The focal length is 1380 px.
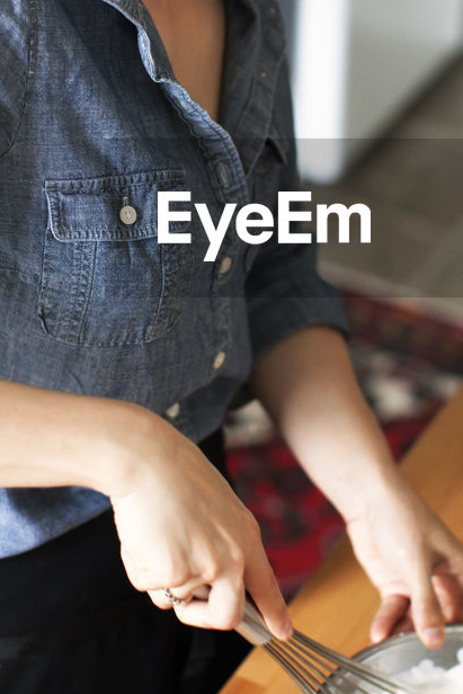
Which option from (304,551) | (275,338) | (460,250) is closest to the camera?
(275,338)

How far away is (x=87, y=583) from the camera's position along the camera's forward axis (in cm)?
99

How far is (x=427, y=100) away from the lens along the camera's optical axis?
3.06m

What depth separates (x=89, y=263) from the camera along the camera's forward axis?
0.84m

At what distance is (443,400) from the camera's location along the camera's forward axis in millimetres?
2270

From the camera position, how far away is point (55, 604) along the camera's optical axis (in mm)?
975

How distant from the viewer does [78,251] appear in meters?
0.83

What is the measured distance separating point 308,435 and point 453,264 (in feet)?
5.32

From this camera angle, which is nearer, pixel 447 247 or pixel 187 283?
pixel 187 283

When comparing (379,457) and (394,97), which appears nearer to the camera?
(379,457)

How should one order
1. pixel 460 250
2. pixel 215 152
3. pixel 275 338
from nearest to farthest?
pixel 215 152, pixel 275 338, pixel 460 250

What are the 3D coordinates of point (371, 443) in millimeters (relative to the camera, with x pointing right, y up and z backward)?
(102, -70, -1021)

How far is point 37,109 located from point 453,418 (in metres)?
0.51

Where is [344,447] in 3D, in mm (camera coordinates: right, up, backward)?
(82, -73, -1018)

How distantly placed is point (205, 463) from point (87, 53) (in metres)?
0.25

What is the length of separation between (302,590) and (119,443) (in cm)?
35

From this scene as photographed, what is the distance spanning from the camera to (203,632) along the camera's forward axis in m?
1.12

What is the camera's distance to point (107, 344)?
88cm

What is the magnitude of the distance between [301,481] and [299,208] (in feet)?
3.62

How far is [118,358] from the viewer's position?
2.94 feet

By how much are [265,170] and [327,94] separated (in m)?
1.70

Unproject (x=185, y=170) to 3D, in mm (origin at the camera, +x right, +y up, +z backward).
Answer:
(-29, 112, -874)

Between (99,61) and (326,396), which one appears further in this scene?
(326,396)
